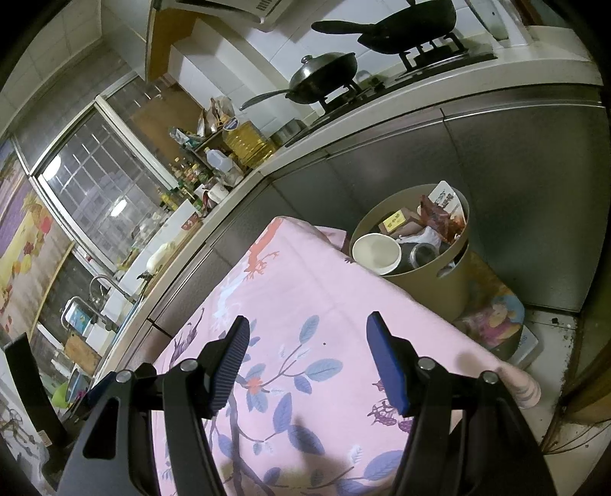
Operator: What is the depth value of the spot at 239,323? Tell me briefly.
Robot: Around 0.114 m.
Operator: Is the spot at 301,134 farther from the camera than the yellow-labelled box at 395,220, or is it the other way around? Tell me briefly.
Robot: The spot at 301,134, I'd say.
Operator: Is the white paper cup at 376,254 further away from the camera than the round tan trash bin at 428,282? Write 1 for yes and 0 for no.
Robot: 1
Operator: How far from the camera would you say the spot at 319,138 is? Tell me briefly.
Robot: Somewhere near 0.590 m.
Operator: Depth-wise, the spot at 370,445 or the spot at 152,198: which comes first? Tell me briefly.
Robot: The spot at 370,445 is in front.
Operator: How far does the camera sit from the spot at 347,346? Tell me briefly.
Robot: The camera is 0.239 m from the spot at 347,346.
